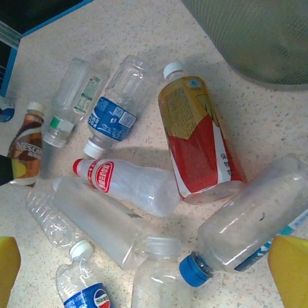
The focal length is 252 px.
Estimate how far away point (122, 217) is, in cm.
31.4
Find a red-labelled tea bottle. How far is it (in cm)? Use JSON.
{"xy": [196, 142], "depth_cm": 25.9}
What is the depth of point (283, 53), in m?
0.21
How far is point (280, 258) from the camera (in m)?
0.09
